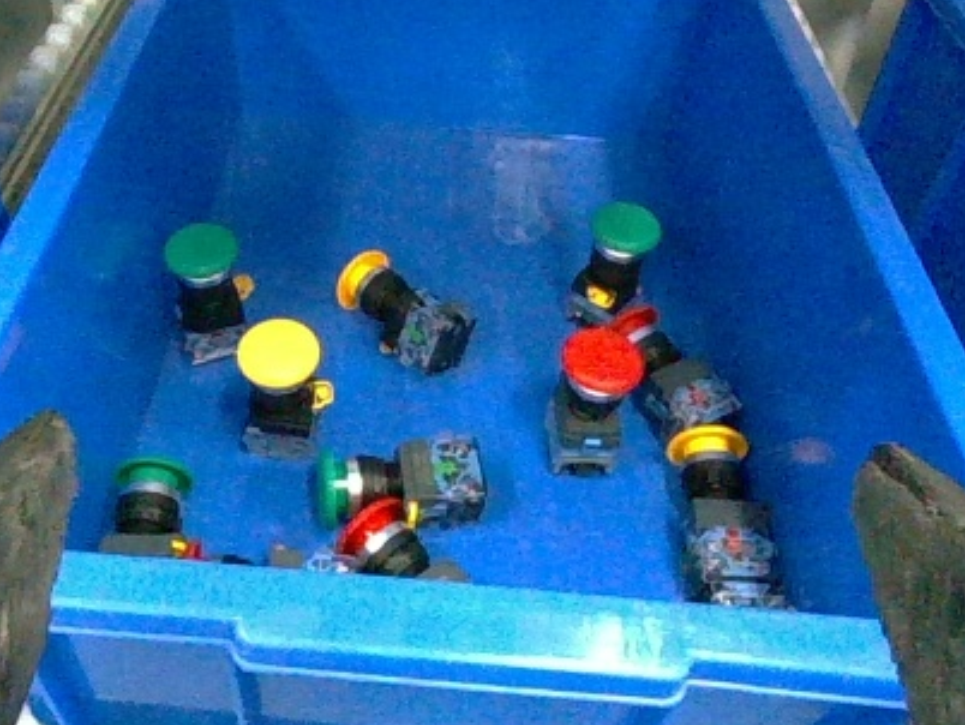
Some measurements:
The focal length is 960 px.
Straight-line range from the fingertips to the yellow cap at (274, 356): 35.2 centimeters.
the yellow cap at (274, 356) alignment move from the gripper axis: Left by 5.4 centimeters, down by 20.0 centimeters.
